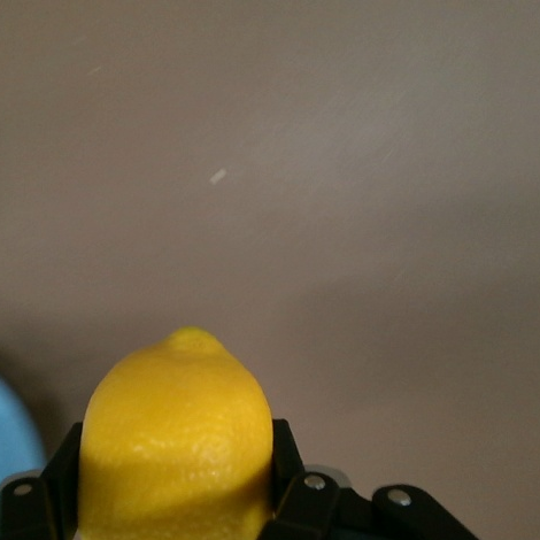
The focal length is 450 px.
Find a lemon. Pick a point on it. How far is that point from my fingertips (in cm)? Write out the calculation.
Where the fingertips would meet: at (180, 439), depth ≈ 16.4 cm
Lemon: at (177, 436), depth ≈ 11.3 cm
Ahead = object depth - fingertip depth = 11.3 - 16.4 = -5.1 cm
Right of the fingertips ≈ 0.3 cm
Down from the fingertips ≈ -1.9 cm
Total distance = √(ahead² + right² + down²) = √((-5.1)² + 0.3² + (-1.9)²) = 5.5 cm
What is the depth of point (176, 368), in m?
0.128
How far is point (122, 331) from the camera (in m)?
0.309
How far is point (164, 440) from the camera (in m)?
0.113
